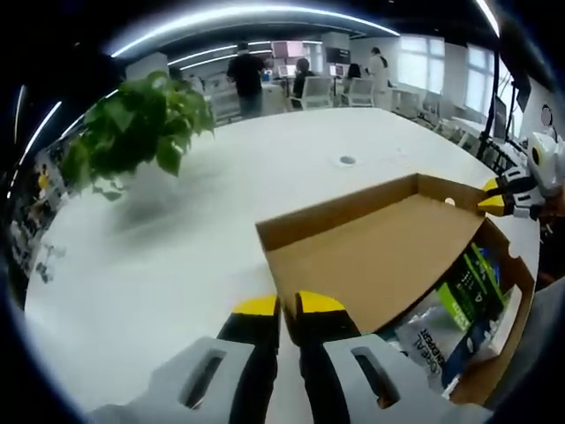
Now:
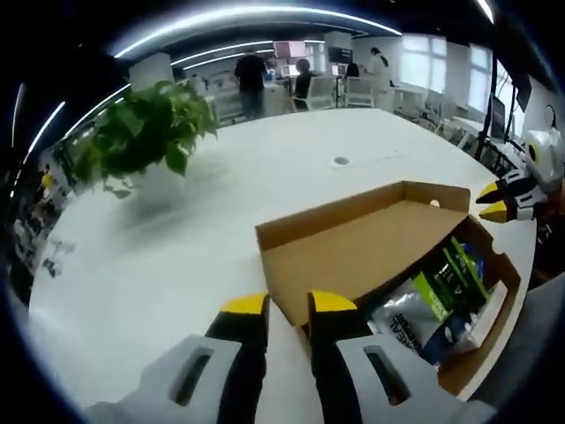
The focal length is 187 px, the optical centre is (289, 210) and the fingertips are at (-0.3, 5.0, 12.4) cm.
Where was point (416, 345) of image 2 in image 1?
[440, 360]
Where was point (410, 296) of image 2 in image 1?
[435, 309]
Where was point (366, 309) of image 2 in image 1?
[390, 326]
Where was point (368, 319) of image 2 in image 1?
[390, 335]
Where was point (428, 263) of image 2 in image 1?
[451, 273]
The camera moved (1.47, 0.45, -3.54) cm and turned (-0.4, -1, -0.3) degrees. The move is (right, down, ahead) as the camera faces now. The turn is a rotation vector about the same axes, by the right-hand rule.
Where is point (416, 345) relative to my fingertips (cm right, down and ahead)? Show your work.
In image 1: (440, 360)
Lens distortion: too large to triangulate
Depth by eye ≈ 12.4 cm
Right of the camera ≈ 13.6 cm
Down from the camera ≈ 14.4 cm
Offset = (right, down, depth) - fingertips = (13.6, 14.4, 12.4) - (-0.3, 5.0, 12.4) = (13.9, 9.4, 0.0) cm
If I closed now, would that point be between the fingertips? no
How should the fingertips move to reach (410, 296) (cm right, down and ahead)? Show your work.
In image 1: (435, 309)
Lens distortion: too large to triangulate
Depth by eye ≈ 16.2 cm
Right of the camera ≈ 13.7 cm
Down from the camera ≈ 9.7 cm
Offset = (right, down, depth) - fingertips = (13.7, 9.7, 16.2) - (-0.3, 5.0, 12.4) = (14.0, 4.7, 3.8) cm
If I closed now, would that point be between the fingertips? no
